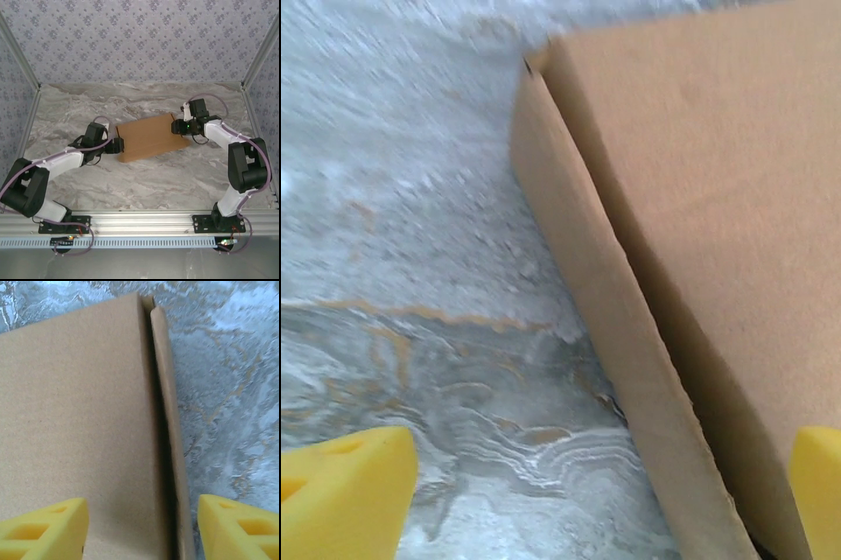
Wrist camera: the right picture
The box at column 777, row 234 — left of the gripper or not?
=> no
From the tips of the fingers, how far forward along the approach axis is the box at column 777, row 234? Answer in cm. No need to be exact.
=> 5
